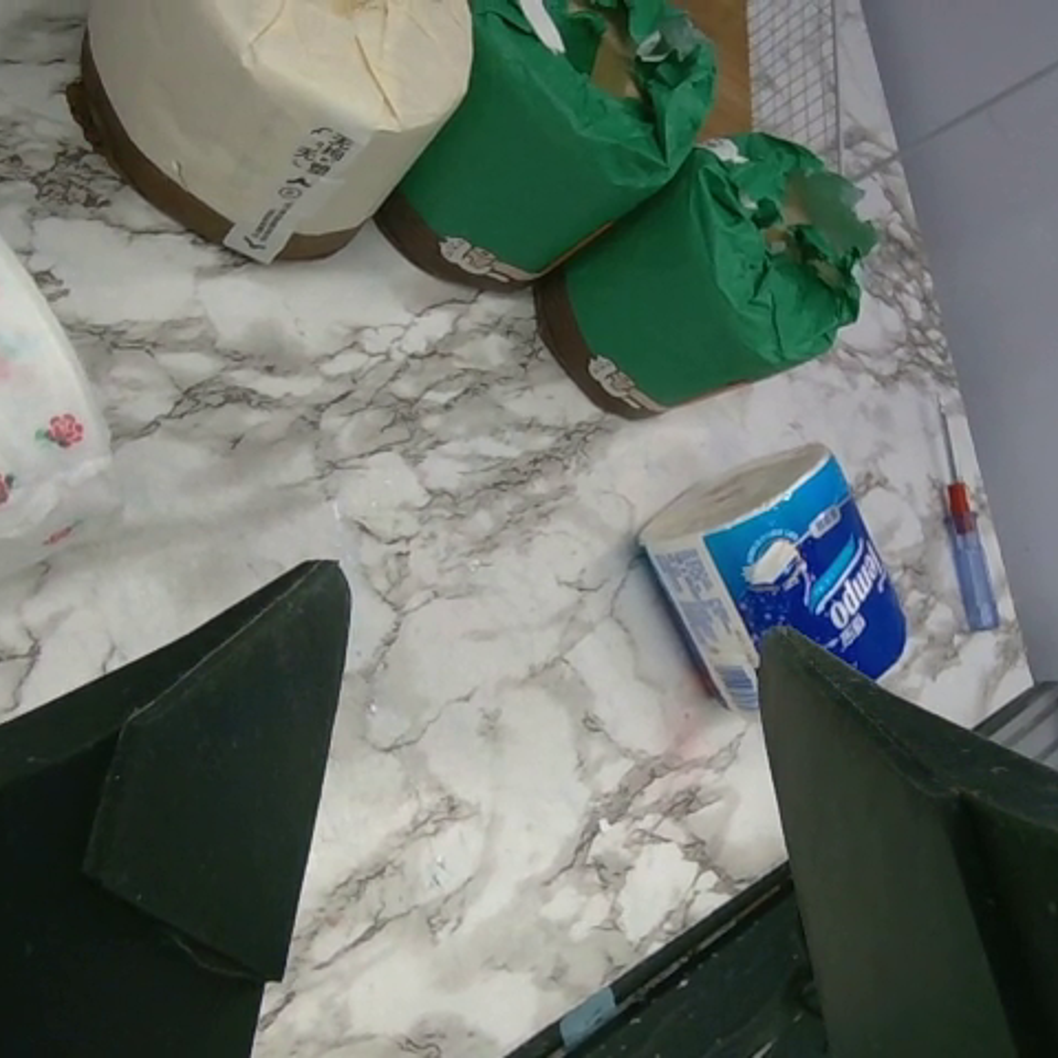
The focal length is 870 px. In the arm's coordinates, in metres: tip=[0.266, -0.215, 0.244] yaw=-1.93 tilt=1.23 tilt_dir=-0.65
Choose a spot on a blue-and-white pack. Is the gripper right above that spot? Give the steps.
Blue-and-white pack: at (761, 549)
Spot straight below the gripper: (184, 710)
Gap right in the picture ≈ 0.225 m
Gap up in the picture ≈ 0.079 m
Picture right, in the arm's axes = (cos(yaw), sin(yaw)) = (cos(-1.93), sin(-1.93)) = (-0.352, -0.936)
Picture up, in the arm's axes = (-sin(yaw), cos(yaw)) = (0.936, -0.352)
Move = gap right × picture right + gap up × picture up = 0.225 × (-0.352, -0.936) + 0.079 × (0.936, -0.352) = (-0.005, -0.238) m
Target = tip + move = (0.266, -0.215) + (-0.005, -0.238) = (0.261, -0.453) m
Distance to move = √((-0.005)² + (-0.238)²) = 0.238 m
Lined up (within 0.02 m)? 0.238 ≥ 0.02, so no
